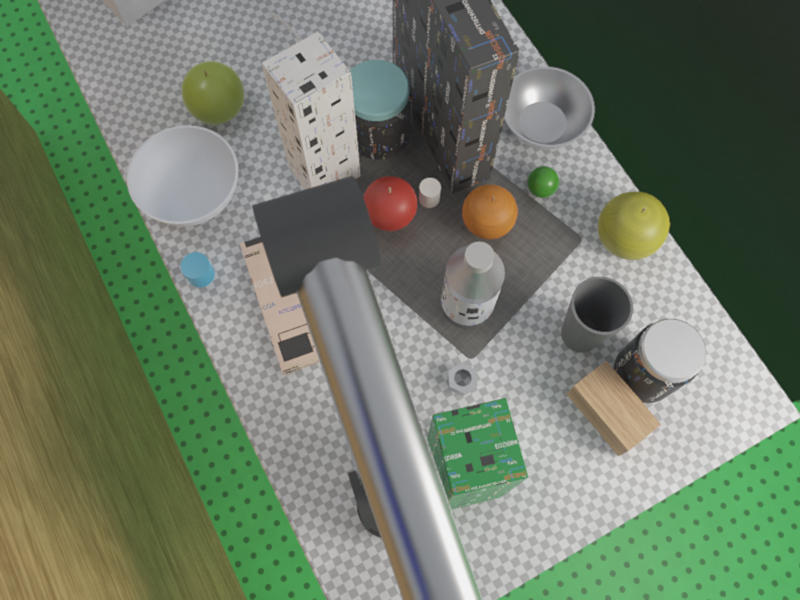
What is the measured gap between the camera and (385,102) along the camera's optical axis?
3.001 feet

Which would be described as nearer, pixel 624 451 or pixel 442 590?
pixel 442 590

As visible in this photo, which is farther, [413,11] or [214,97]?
[214,97]

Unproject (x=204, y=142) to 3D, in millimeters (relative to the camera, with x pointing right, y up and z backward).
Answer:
(-246, 198, -979)

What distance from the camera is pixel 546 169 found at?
37.78 inches

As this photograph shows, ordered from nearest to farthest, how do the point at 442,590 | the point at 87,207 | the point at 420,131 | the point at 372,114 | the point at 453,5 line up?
the point at 442,590, the point at 453,5, the point at 372,114, the point at 420,131, the point at 87,207

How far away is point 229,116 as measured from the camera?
3.248 feet

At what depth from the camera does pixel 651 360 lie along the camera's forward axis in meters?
0.807

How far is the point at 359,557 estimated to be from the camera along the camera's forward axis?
845 mm

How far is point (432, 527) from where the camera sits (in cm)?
39.6

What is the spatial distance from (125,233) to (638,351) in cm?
137.5

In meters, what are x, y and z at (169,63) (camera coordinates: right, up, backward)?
(-0.312, 0.321, -1.054)

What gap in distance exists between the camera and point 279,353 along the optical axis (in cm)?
90.9

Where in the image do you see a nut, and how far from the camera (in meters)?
(467,371), 0.900 meters

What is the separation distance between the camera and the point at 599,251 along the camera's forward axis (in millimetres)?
965

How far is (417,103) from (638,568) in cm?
111.3

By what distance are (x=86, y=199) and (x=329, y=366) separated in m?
1.654

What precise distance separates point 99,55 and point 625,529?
1323mm

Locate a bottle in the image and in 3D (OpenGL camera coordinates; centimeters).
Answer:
(471,285), at (7.5, 1.5, -81.9)
